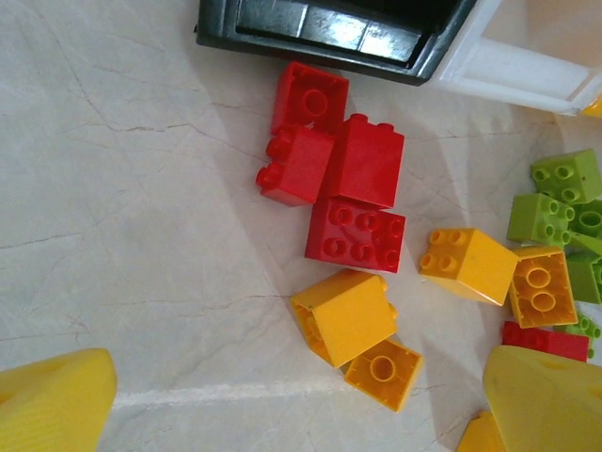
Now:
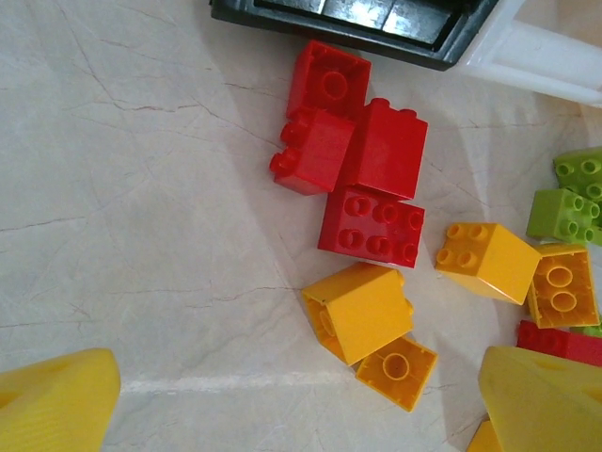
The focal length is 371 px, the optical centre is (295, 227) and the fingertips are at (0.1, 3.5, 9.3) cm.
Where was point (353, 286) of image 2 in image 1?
[338, 292]
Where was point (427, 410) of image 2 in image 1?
[415, 410]
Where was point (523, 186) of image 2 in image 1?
[502, 192]
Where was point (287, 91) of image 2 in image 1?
[271, 109]
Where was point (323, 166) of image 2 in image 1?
[305, 178]
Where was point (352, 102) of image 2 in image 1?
[332, 118]
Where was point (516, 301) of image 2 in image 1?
[496, 303]
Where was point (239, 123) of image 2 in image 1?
[226, 140]
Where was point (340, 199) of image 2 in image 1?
[324, 209]
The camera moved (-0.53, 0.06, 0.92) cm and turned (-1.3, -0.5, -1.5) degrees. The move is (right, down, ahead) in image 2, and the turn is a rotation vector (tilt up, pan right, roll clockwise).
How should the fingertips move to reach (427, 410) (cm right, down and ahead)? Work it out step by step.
In image 1: (415, 410)
Lens distortion: small
Without the rotation = (415, 410) rotated by (1.3, 0.5, 1.5) degrees = (413, 403)
Parallax in x = 413 - 427 = -14 px
Pixels from centre = 413 - 295 = 118 px
Depth = (focal length * move right - pixels from centre * move ahead) / parallax = (371 * (-0.53) - 118 * 0.92) / (-14) = (-196.63 - 108.56) / (-14) = -305.19 / (-14) = 21.8 cm
Right of the camera = (x - centre x) * depth / focal length = (427 - 295) * 21.8 / 371 = 7.8 cm
Down from the camera = (y - centre y) * depth / focal length = (410 - 227) * 21.8 / 371 = 10.8 cm
Offset = (right, down, depth) - fingertips = (7.8, 10.8, 21.8) - (0.1, 3.5, 9.3) = (7.7, 7.3, 12.5) cm
Would the fingertips close on that exact spot? no
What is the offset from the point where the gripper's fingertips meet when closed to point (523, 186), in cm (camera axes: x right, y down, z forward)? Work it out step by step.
In image 1: (502, 192)
Lens distortion: small, but the point shifts too little to triangulate reliably
Estimated depth ≈ 24.2 cm
Right of the camera ≈ 15.1 cm
Down from the camera ≈ -2.7 cm
Offset = (right, down, depth) - fingertips = (15.1, -2.7, 24.2) - (0.1, 3.5, 9.3) = (15.0, -6.2, 14.9) cm
Would the fingertips close on that exact spot? no
